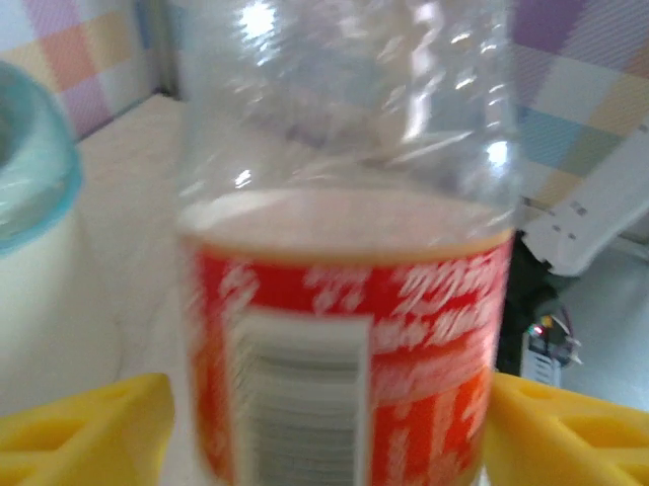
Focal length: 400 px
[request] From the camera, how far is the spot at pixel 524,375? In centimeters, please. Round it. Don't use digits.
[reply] Fifty-one centimetres
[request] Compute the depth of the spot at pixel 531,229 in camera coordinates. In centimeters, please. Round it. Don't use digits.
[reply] Forty-four centimetres
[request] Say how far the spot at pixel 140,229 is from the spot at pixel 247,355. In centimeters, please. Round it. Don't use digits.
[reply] Fifty-nine centimetres
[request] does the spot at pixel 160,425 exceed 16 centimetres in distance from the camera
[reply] No
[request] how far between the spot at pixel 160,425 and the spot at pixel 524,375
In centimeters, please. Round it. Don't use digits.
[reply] Fifty-three centimetres
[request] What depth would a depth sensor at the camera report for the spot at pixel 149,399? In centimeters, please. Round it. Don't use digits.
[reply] Eight centimetres
